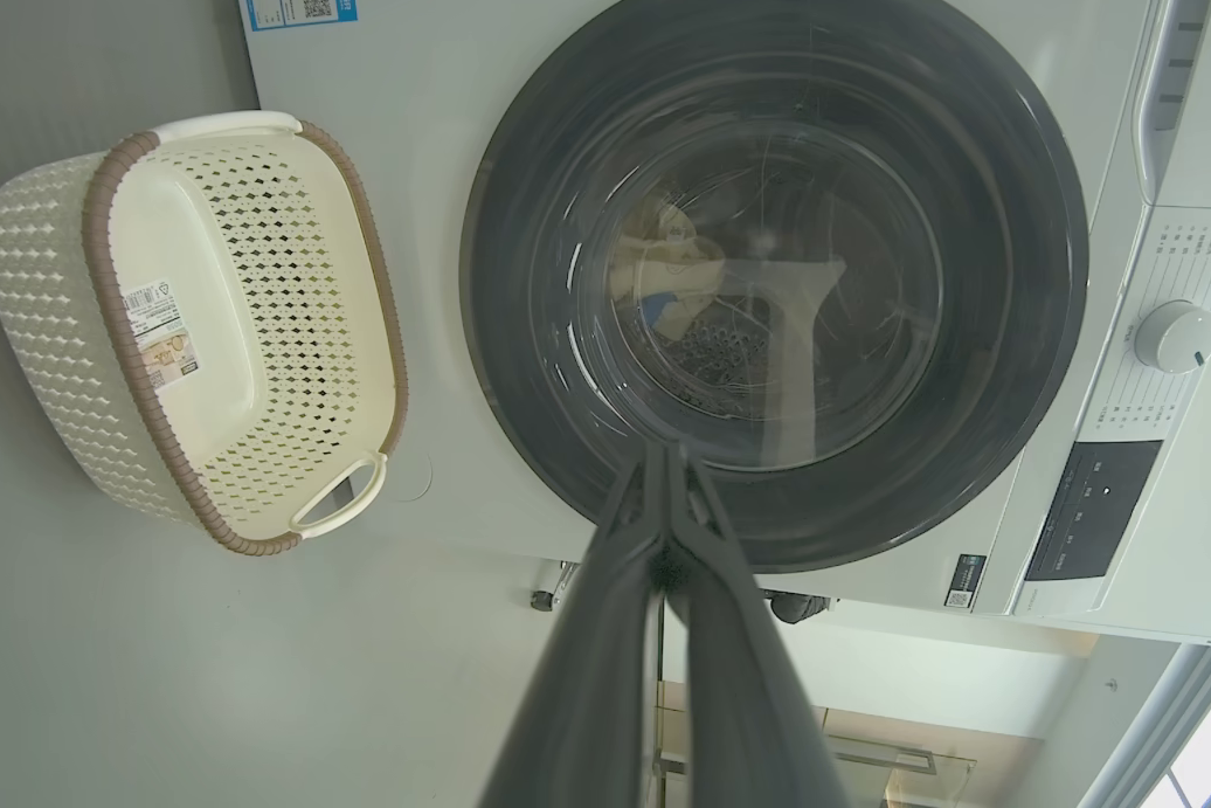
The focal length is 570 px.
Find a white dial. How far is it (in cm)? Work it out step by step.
Location: (1176, 337)
Opposite edges: (1142, 321), (1209, 354)
Size in pixels = √((1209 - 1142)² + (354 - 321)²) = 75 px
Physical size ≈ 5.5 cm
Distance from the camera = focal length · physical size / size in pixels = 570 · 5.5 / 75 = 41.8 cm
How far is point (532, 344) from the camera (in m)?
0.48
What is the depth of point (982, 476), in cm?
44.0
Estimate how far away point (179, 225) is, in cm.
43.4
